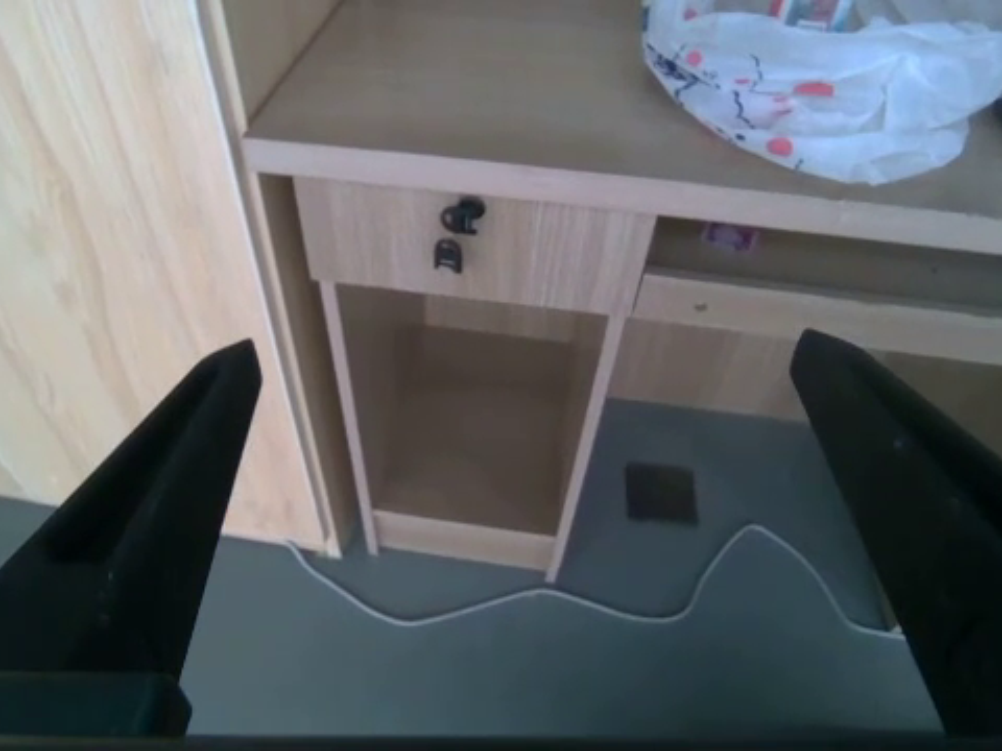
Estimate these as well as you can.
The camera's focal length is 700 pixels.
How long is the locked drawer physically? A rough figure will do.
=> 28 cm
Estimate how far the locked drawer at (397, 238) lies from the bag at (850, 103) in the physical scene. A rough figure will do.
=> 35 cm
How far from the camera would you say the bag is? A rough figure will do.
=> 50 cm
